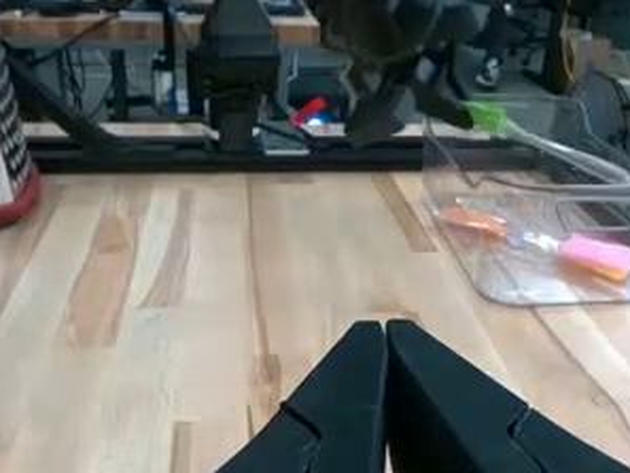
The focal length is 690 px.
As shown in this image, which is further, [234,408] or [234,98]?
[234,98]

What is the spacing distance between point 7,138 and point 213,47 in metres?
0.211

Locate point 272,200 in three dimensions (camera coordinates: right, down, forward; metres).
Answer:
(-0.043, -0.037, 0.712)

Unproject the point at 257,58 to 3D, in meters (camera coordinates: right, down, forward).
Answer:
(-0.058, -0.181, 0.710)

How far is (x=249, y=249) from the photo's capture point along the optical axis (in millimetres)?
610

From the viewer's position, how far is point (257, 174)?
773 millimetres

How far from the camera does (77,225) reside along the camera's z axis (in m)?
0.639

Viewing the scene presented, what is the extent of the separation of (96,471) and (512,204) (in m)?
0.325

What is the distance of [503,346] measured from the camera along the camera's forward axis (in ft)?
1.599

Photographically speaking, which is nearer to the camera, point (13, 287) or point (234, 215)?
point (13, 287)

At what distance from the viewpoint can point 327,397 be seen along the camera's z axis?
0.257ft

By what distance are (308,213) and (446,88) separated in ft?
0.670

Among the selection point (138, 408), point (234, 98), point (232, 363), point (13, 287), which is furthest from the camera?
point (234, 98)

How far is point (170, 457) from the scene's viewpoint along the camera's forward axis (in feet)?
1.256

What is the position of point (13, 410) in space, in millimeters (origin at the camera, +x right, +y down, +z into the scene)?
(-178, 103, 412)

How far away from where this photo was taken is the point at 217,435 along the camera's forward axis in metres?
0.398

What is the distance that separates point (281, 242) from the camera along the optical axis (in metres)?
0.626

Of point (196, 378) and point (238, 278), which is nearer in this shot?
point (196, 378)

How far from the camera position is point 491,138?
631 mm

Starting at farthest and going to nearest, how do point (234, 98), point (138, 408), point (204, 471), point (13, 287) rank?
1. point (234, 98)
2. point (13, 287)
3. point (138, 408)
4. point (204, 471)

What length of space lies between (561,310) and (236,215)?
313 mm

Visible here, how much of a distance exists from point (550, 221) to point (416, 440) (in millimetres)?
456

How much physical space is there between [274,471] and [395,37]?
1.400 ft
